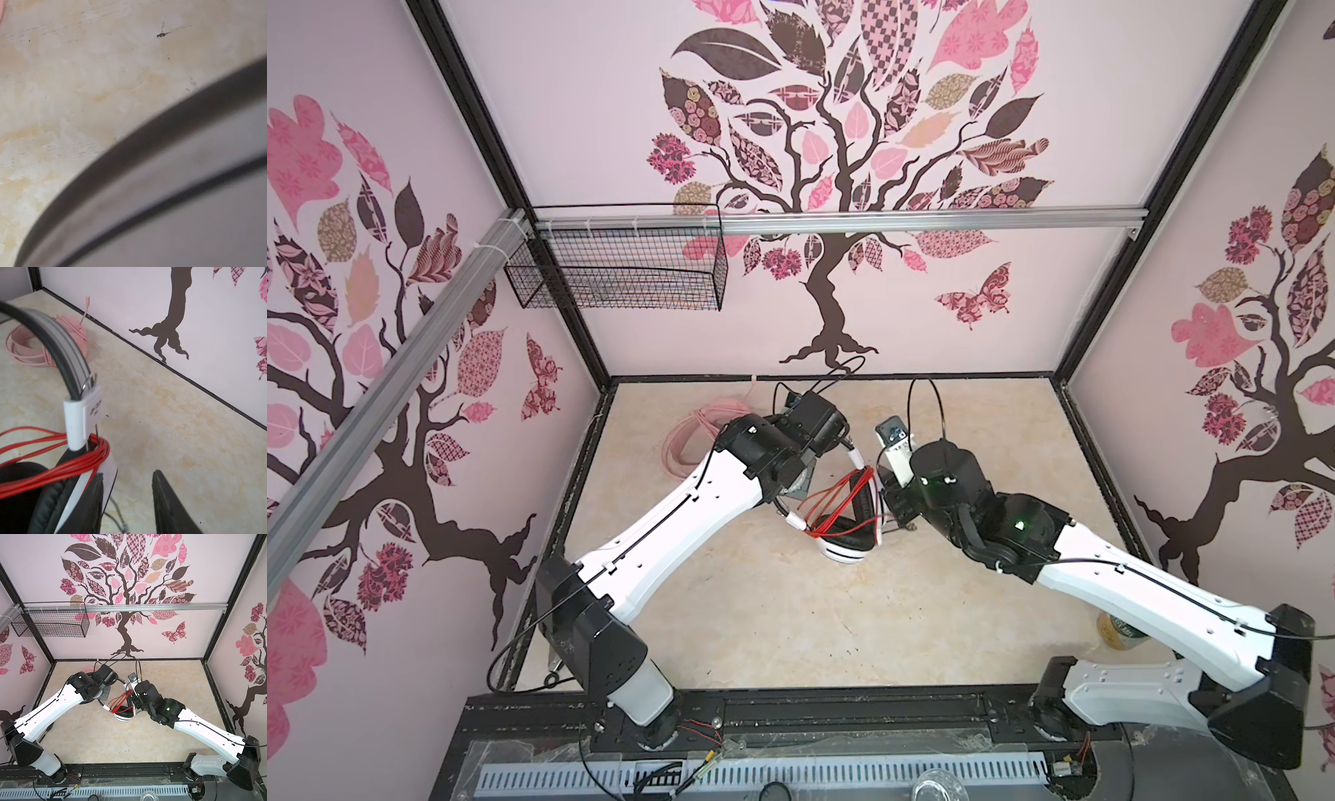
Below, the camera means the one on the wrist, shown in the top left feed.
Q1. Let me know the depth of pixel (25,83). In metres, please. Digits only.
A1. 0.326

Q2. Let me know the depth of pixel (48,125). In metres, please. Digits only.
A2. 0.325

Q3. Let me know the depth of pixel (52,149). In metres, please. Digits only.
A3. 0.324

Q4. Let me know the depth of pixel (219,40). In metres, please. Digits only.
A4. 0.344

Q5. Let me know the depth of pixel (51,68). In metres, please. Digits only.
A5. 0.330

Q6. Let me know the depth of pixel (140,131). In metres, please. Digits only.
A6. 0.077

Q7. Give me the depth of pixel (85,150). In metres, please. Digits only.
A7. 0.326

